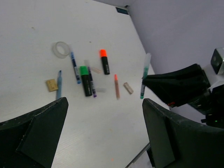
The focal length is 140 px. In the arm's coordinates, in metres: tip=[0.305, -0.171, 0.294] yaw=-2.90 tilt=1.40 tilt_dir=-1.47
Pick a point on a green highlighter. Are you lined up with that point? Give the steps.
Green highlighter: pixel (84, 80)
Spot straight below the gripper: (36, 129)
Gap right in the picture ≈ 0.109 m
Gap up in the picture ≈ 0.168 m
Picture right, in the arm's axes = (cos(yaw), sin(yaw)) = (cos(-2.90), sin(-2.90)) = (-0.971, -0.239)
Picture up, in the arm's axes = (-sin(yaw), cos(yaw)) = (0.239, -0.971)
Move = gap right × picture right + gap up × picture up = 0.109 × (-0.971, -0.239) + 0.168 × (0.239, -0.971) = (-0.066, -0.189) m
New position = tip + move = (0.305, -0.171) + (-0.066, -0.189) = (0.239, -0.360) m
Length of the move = √((-0.066)² + (-0.189)²) = 0.200 m
Lined up (within 0.02 m)? 0.200 ≥ 0.02, so no
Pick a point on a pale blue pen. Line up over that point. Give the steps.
Pale blue pen: pixel (59, 89)
Spot straight below the gripper: (36, 129)
Gap right in the picture ≈ 0.032 m
Gap up in the picture ≈ 0.115 m
Picture right, in the arm's axes = (cos(yaw), sin(yaw)) = (cos(-2.90), sin(-2.90)) = (-0.971, -0.239)
Picture up, in the arm's axes = (-sin(yaw), cos(yaw)) = (0.239, -0.971)
Move = gap right × picture right + gap up × picture up = 0.032 × (-0.971, -0.239) + 0.115 × (0.239, -0.971) = (-0.004, -0.119) m
New position = tip + move = (0.305, -0.171) + (-0.004, -0.119) = (0.301, -0.290) m
Length of the move = √((-0.004)² + (-0.119)²) = 0.119 m
Lined up already (within 0.02 m)? 0.119 ≥ 0.02, so no
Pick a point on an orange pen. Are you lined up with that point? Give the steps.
Orange pen: pixel (116, 85)
Spot straight below the gripper: (36, 129)
Gap right in the picture ≈ 0.259 m
Gap up in the picture ≈ 0.200 m
Picture right, in the arm's axes = (cos(yaw), sin(yaw)) = (cos(-2.90), sin(-2.90)) = (-0.971, -0.239)
Picture up, in the arm's axes = (-sin(yaw), cos(yaw)) = (0.239, -0.971)
Move = gap right × picture right + gap up × picture up = 0.259 × (-0.971, -0.239) + 0.200 × (0.239, -0.971) = (-0.204, -0.256) m
New position = tip + move = (0.305, -0.171) + (-0.204, -0.256) = (0.101, -0.427) m
Length of the move = √((-0.204)² + (-0.256)²) = 0.327 m
Lined up (within 0.02 m)? 0.327 ≥ 0.02, so no
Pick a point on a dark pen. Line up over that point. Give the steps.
Dark pen: pixel (91, 82)
Spot straight below the gripper: (36, 129)
Gap right in the picture ≈ 0.141 m
Gap up in the picture ≈ 0.173 m
Picture right, in the arm's axes = (cos(yaw), sin(yaw)) = (cos(-2.90), sin(-2.90)) = (-0.971, -0.239)
Picture up, in the arm's axes = (-sin(yaw), cos(yaw)) = (0.239, -0.971)
Move = gap right × picture right + gap up × picture up = 0.141 × (-0.971, -0.239) + 0.173 × (0.239, -0.971) = (-0.096, -0.202) m
New position = tip + move = (0.305, -0.171) + (-0.096, -0.202) = (0.209, -0.373) m
Length of the move = √((-0.096)² + (-0.202)²) = 0.224 m
Lined up already (within 0.02 m)? 0.224 ≥ 0.02, so no
